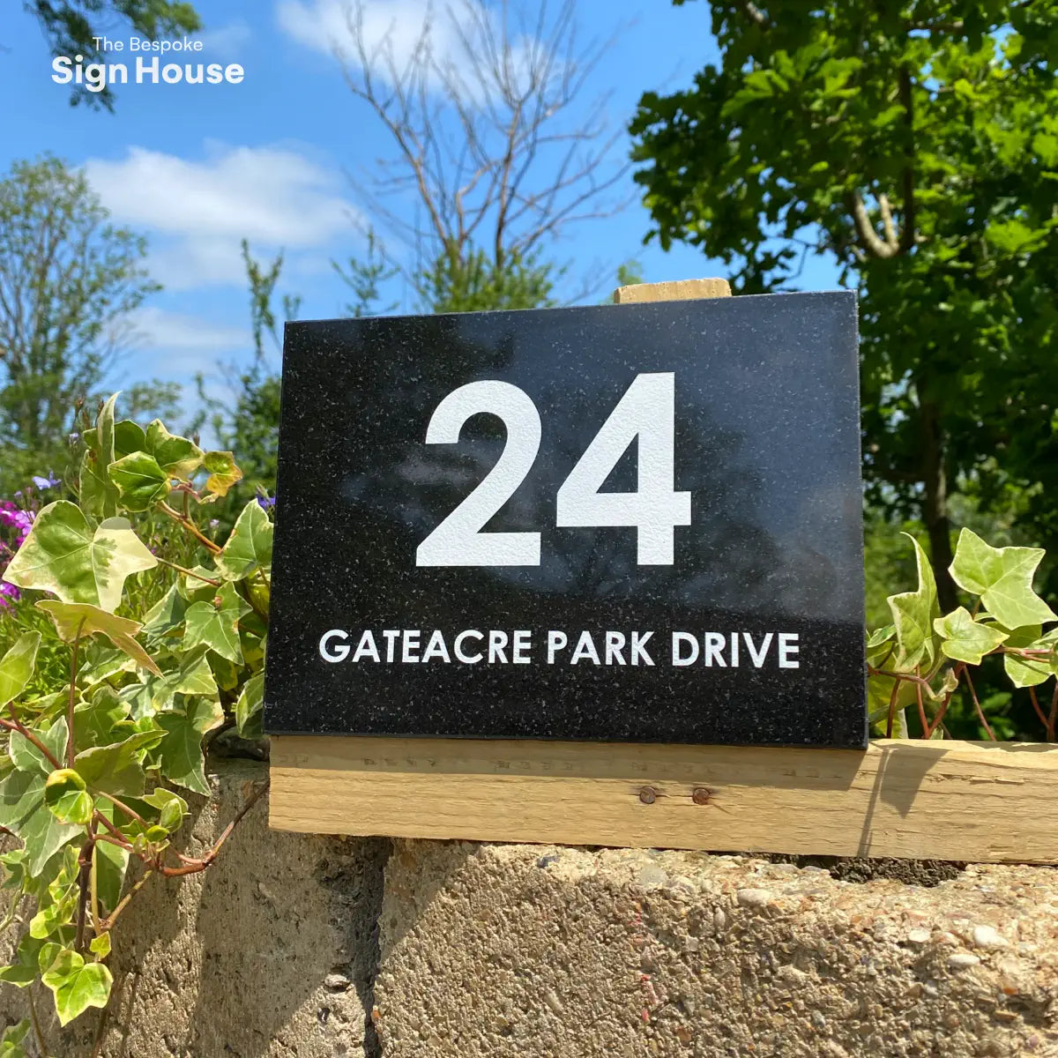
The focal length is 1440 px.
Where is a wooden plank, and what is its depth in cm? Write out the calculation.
Position in the image: (672, 291)
Edge pixels: (614, 295), (730, 286)
Apparent span = √((730 − 614)² + (295 − 286)²) = 116 px
Physical span ≈ 4.3 cm
Depth = focal length × physical span ÷ apparent span = 1440 × 4.3 ÷ 116 = 53.4 cm
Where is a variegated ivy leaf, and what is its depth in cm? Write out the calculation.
Position in the image: (916, 618)
Edge pixels: (912, 671), (917, 540)
Apparent span = √((917 − 912)² + (671 − 540)²) = 131 px
Physical span ≈ 4.6 cm
Depth = focal length × physical span ÷ apparent span = 1440 × 4.6 ÷ 131 = 50.6 cm
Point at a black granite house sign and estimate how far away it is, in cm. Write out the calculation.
Position in the image: (575, 525)
Edge pixels: (279, 538), (858, 512)
Apparent span = √((858 − 279)² + (538 − 512)²) = 580 px
Physical span ≈ 20.1 cm
Depth = focal length × physical span ÷ apparent span = 1440 × 20.1 ÷ 580 = 49.9 cm
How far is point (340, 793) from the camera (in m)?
0.508
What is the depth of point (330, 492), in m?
0.522
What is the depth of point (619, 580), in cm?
49.0
